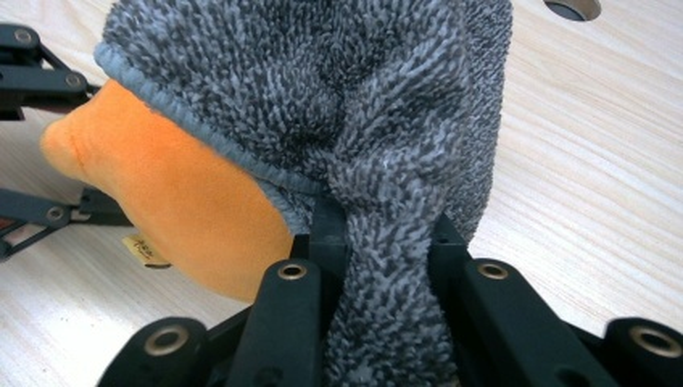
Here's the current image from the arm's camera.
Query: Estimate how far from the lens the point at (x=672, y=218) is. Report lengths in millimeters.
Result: 211
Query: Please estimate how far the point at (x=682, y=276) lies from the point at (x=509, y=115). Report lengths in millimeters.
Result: 132
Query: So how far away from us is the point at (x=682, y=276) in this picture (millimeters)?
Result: 195
